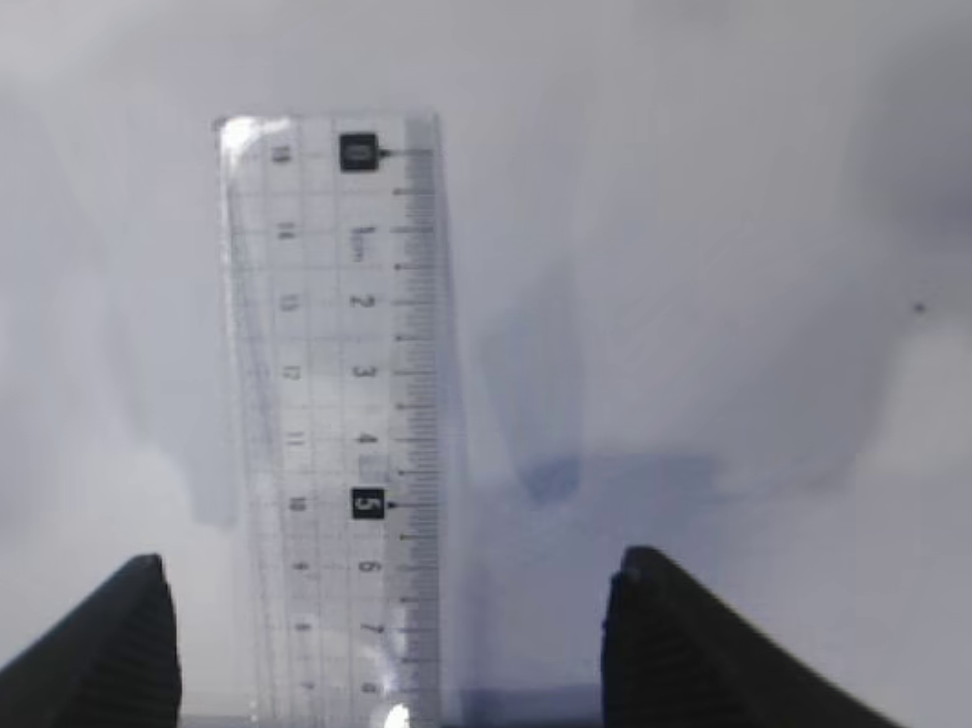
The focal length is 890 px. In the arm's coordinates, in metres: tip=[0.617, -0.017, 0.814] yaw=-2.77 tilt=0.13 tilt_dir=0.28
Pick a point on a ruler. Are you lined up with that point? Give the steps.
Ruler: pixel (341, 443)
Where the gripper would land: (395, 520)
Offset right in the picture ~ -0.008 m
Offset up in the picture ~ 0.012 m
Picture right, in the arm's axes = (cos(yaw), sin(yaw)) = (cos(-2.77), sin(-2.77)) = (-0.932, -0.363)
Picture up, in the arm's axes = (-sin(yaw), cos(yaw)) = (0.363, -0.932)
Move = offset right * picture right + offset up * picture up = -0.008 * (-0.932, -0.363) + 0.012 * (0.363, -0.932) = (0.012, -0.008) m
Target = tip + move = (0.617, -0.017) + (0.012, -0.008) = (0.629, -0.025) m
Length of the move = sqrt(0.012**2 + (-0.008)**2) = 0.014 m
Lined up (within 0.02 m)? 0.014 < 0.02, so yes
